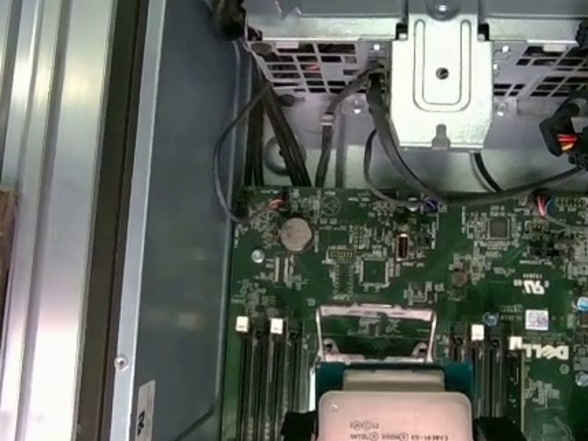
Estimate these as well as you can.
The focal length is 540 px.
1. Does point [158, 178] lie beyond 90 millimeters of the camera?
yep
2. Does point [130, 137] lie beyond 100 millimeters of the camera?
yep
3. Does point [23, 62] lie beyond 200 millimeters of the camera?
yep
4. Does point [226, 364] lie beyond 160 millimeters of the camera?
yep
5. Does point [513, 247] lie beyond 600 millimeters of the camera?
nope
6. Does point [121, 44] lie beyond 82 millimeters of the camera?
yep
